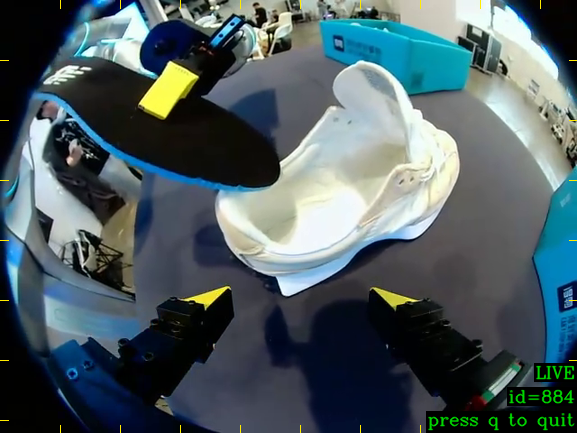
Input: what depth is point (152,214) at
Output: around 29.0 centimeters
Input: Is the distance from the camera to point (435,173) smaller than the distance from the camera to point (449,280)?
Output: yes
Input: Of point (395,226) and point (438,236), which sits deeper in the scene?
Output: point (438,236)
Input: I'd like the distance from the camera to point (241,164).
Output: around 10.6 centimeters
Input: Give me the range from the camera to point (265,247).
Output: around 11.3 centimeters
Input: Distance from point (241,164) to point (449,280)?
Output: around 23.4 centimeters
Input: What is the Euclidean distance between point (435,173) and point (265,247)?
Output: around 15.7 centimeters
